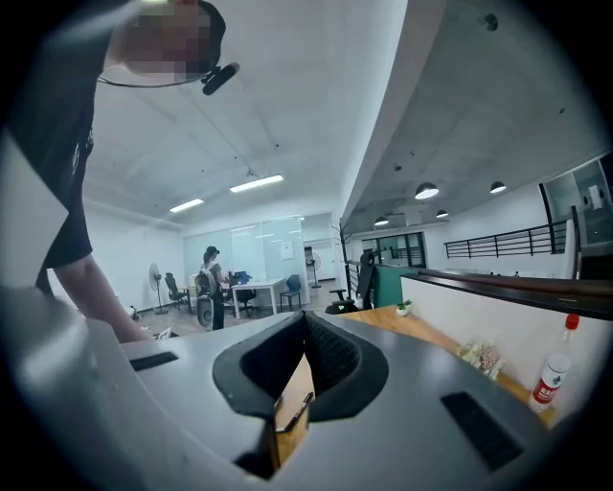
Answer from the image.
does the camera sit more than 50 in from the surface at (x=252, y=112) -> yes
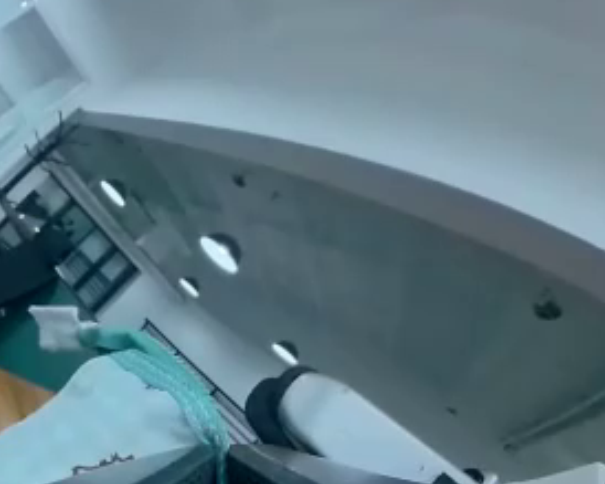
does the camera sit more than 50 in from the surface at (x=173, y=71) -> yes
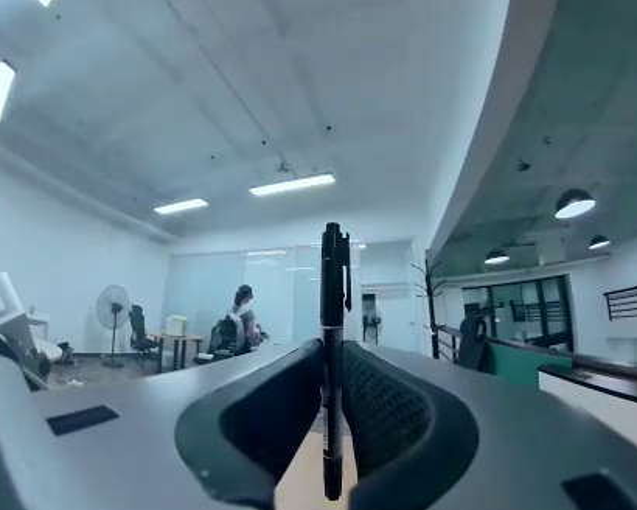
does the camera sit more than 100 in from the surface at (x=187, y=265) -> yes
